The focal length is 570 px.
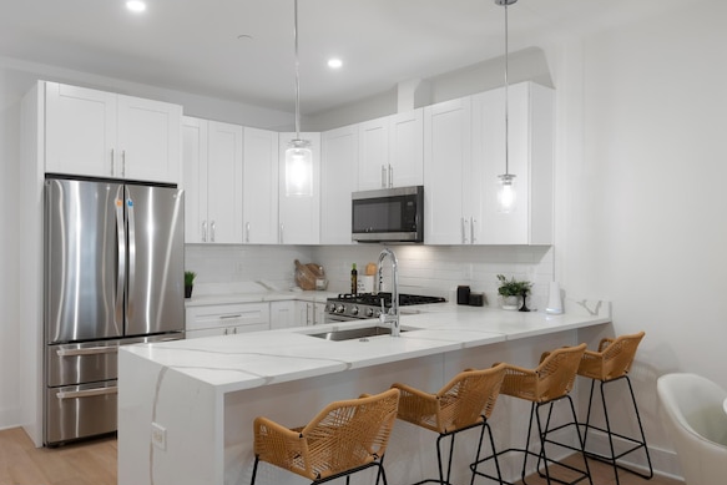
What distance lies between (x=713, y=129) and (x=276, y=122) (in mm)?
3908

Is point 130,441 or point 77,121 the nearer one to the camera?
point 130,441

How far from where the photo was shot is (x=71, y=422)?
3.88 meters

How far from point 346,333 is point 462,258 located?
5.61ft

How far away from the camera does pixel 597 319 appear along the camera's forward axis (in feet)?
11.9

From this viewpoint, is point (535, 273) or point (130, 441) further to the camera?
point (535, 273)

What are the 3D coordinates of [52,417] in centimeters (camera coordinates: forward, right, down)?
(383, -209, 118)

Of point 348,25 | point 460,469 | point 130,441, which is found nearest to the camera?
point 130,441

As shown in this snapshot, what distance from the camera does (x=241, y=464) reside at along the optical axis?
2171 millimetres

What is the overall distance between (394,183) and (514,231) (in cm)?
119

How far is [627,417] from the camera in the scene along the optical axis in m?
3.65

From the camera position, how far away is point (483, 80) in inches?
172

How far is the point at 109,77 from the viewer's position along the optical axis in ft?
15.4

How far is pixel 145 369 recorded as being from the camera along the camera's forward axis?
234 centimetres

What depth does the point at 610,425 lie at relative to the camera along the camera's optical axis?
12.2 ft

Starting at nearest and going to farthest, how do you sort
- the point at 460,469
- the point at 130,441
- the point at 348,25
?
the point at 130,441 < the point at 460,469 < the point at 348,25

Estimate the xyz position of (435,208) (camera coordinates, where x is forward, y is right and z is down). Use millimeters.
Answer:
(4335, 546, -254)

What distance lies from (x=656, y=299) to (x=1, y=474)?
13.3 ft

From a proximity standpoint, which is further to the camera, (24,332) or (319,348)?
(24,332)

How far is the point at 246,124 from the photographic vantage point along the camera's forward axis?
5.61 metres

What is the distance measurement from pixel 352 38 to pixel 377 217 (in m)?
1.47

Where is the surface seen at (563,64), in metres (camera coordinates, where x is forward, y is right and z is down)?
(3.93, 1.36, -1.22)

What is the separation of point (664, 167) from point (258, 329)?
3305 millimetres
